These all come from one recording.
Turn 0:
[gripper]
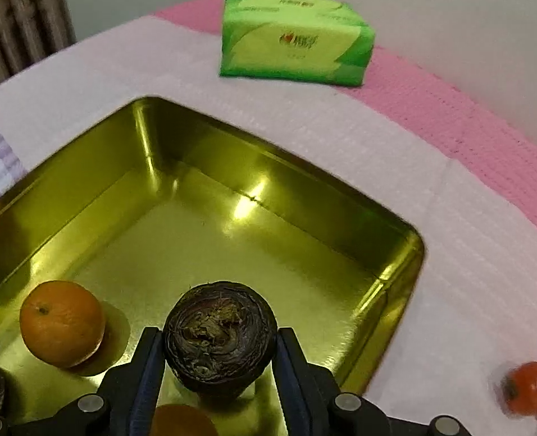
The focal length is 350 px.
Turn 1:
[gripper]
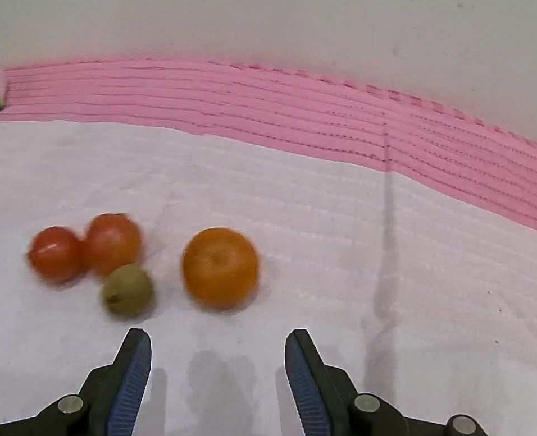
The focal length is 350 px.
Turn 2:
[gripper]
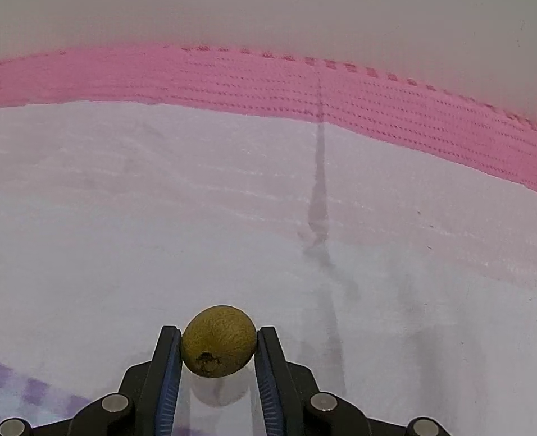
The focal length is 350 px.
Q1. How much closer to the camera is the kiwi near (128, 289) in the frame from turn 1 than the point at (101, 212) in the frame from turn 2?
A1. 5.3 cm

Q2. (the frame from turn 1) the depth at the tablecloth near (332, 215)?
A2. 21.4 cm

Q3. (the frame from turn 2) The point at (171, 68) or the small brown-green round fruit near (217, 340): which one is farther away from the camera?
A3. the point at (171, 68)

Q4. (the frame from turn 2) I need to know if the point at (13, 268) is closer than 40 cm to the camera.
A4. yes

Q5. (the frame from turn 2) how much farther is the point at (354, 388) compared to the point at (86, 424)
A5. 8.8 cm

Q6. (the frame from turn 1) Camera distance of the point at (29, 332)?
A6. 14.1 cm

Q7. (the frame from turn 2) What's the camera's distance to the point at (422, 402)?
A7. 14.4 cm

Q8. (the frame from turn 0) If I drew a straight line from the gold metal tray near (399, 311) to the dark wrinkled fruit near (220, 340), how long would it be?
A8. 6.9 cm

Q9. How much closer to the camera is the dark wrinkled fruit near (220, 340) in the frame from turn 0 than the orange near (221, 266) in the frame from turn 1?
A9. 4.7 cm

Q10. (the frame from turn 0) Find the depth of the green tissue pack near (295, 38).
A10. 26.4 cm

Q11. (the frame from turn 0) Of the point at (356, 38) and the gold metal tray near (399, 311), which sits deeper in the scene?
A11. the point at (356, 38)

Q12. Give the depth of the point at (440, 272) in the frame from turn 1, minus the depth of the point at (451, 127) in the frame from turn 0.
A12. -9.7 cm

